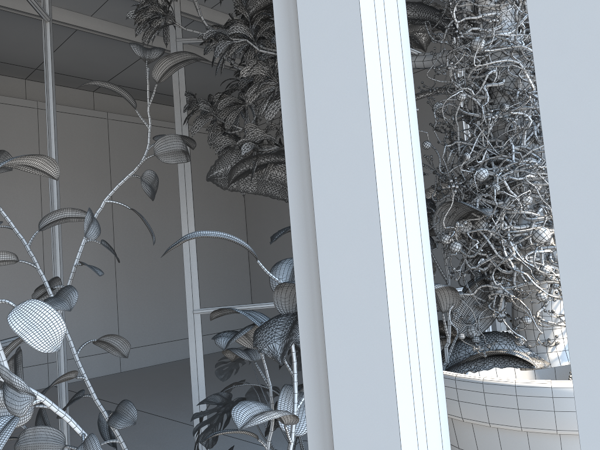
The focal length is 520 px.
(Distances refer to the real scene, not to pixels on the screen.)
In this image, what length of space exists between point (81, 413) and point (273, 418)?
5.30 metres

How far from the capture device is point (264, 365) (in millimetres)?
1063

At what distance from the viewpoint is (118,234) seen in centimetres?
776

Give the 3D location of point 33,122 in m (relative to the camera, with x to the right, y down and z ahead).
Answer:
(-3.64, -1.40, 7.09)

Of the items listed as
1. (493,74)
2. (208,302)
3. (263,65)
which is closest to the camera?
(493,74)

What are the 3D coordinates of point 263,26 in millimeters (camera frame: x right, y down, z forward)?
(-108, -594, 1555)

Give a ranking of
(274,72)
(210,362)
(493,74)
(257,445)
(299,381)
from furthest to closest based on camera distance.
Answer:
(210,362) > (299,381) > (257,445) > (274,72) > (493,74)

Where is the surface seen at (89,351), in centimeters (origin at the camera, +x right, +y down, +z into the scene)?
(-294, 177, 726)

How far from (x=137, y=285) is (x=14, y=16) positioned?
393 cm

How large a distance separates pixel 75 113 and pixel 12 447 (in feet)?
15.7

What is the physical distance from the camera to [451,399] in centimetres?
89

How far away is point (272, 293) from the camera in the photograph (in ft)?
29.5

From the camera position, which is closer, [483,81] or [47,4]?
[483,81]

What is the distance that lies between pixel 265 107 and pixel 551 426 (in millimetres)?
982

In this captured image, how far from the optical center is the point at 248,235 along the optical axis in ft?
31.0

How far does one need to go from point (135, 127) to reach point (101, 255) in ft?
6.85

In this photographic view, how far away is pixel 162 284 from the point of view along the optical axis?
8165mm

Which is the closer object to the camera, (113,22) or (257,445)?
(257,445)

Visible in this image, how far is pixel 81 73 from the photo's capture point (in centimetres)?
747

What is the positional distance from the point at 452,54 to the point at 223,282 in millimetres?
8129

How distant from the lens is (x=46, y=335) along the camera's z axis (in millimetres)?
753

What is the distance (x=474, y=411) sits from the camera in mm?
858

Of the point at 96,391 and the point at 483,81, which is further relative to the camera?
the point at 96,391
